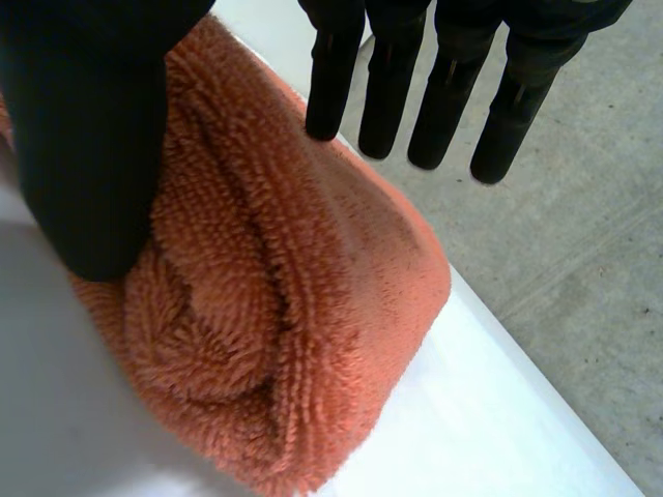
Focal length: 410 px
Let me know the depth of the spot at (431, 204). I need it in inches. 27.6
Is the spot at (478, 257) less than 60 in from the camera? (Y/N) Y
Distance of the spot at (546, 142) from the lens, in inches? 24.2
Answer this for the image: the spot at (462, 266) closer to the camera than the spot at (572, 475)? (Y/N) N
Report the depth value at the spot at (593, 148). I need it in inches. 22.9
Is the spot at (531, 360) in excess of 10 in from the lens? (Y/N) Y
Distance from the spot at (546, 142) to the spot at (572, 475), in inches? 18.9
